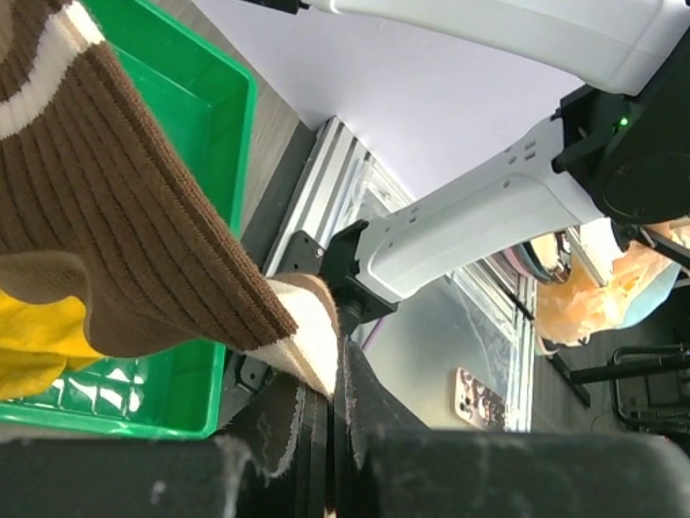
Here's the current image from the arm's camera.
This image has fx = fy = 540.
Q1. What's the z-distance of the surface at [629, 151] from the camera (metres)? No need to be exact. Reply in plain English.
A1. In this image, the depth of the surface at [629, 151] is roughly 0.28 m.

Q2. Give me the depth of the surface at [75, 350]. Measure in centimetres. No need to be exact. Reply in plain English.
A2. From the lens, the surface at [75, 350] is about 35 cm away.

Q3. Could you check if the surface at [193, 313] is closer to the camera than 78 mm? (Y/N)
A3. N

